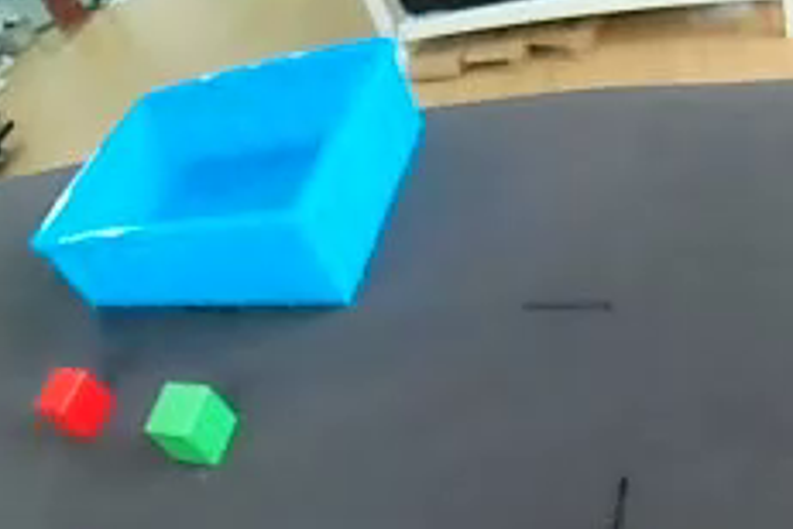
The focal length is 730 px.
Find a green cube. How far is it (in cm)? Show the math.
Location: (187, 427)
Opposite edges: (155, 405), (232, 443)
Size in the image = √((232 - 155)² + (443 - 405)²) = 86 px
Physical size ≈ 4.5 cm
Distance = focal length × physical size / size in the image = 730 × 4.5 / 86 = 38.2 cm
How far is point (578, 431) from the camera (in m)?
0.30
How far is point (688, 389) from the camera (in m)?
0.29
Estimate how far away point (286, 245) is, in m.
0.37
